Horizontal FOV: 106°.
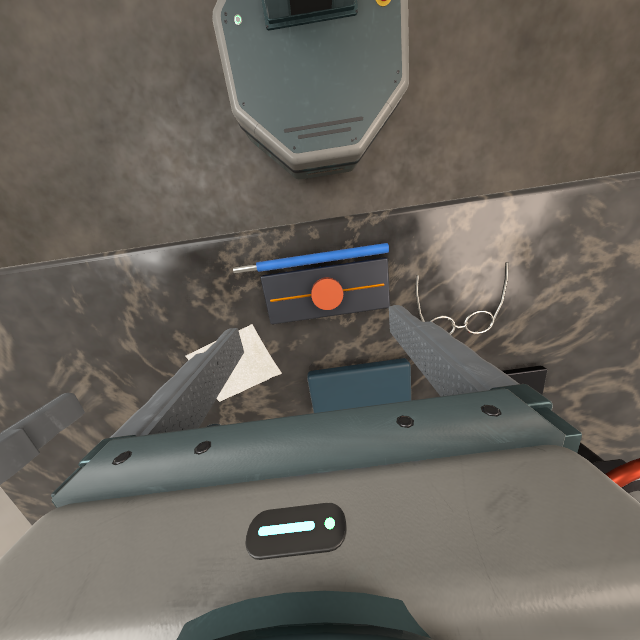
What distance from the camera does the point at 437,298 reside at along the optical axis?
440 millimetres

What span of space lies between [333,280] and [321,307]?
5.0cm

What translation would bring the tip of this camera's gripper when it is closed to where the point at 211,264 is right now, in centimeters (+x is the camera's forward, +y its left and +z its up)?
(20.2, 18.1, 10.3)

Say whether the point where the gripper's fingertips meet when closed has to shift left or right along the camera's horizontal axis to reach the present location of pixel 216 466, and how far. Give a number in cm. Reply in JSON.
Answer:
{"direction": "left", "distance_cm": 2.2}

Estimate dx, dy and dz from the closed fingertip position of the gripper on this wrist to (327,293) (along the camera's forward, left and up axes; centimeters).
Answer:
(19.5, -1.7, 5.3)

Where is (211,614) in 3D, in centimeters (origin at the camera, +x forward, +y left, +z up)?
(3.5, 1.6, -4.3)

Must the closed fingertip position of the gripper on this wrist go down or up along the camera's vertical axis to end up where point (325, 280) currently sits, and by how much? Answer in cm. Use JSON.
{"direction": "up", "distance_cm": 7.4}

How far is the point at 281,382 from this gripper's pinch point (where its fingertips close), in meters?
0.32

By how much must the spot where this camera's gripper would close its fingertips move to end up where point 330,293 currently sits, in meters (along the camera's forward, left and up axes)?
(0.195, -0.022, 0.053)

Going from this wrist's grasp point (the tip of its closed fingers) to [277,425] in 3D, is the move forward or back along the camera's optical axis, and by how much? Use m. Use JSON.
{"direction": "back", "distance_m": 0.134}

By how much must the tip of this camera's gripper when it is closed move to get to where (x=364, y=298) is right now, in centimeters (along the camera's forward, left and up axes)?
(21.6, -8.3, 4.6)

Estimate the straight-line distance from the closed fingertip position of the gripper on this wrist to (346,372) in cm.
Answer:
27.1

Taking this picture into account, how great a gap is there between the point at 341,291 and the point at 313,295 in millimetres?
47

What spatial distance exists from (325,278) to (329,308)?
51mm

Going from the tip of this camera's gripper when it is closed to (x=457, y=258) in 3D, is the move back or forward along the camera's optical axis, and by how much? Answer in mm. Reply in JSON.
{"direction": "forward", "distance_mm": 209}

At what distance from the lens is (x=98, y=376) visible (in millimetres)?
475

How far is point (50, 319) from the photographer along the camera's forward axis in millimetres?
435

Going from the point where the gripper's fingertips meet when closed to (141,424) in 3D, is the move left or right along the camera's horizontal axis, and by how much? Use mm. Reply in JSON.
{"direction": "left", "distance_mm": 69}

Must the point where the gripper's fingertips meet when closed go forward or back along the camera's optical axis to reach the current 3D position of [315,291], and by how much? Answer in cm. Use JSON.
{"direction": "forward", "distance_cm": 19.4}

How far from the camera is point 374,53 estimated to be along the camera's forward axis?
0.69 m
